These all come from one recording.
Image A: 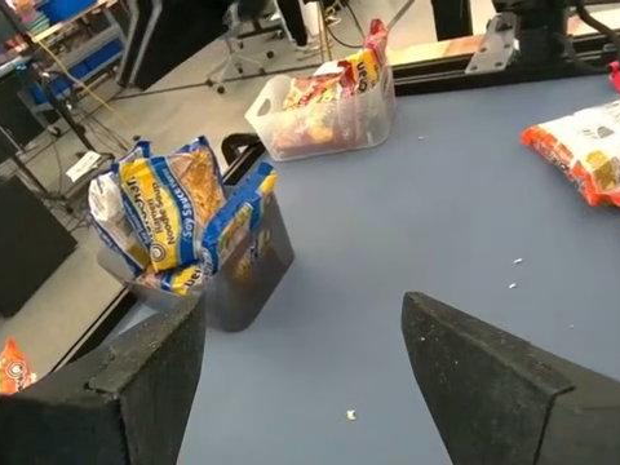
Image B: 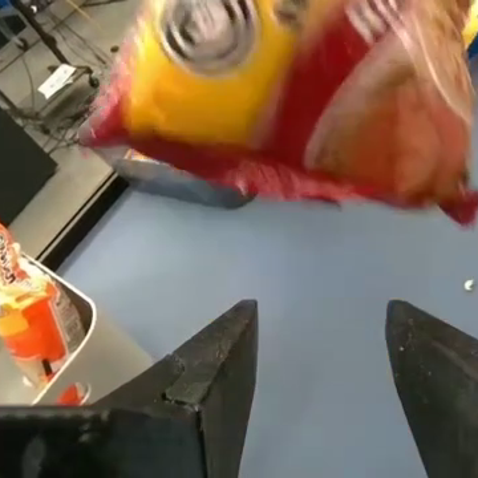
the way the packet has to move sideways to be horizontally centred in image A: left.
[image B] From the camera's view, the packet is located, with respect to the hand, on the left.
